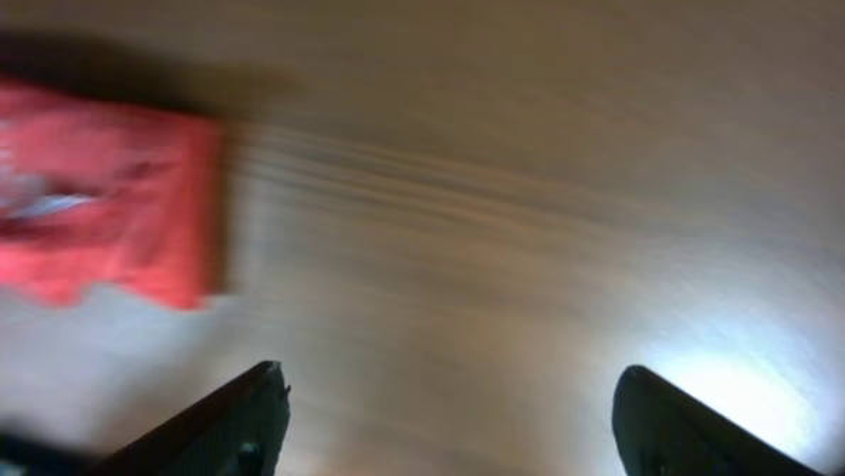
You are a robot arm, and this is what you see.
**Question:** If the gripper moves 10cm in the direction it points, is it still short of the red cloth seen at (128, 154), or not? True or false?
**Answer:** true

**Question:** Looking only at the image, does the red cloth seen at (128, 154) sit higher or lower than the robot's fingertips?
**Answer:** higher

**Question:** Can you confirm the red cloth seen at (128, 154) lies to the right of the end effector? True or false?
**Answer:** false

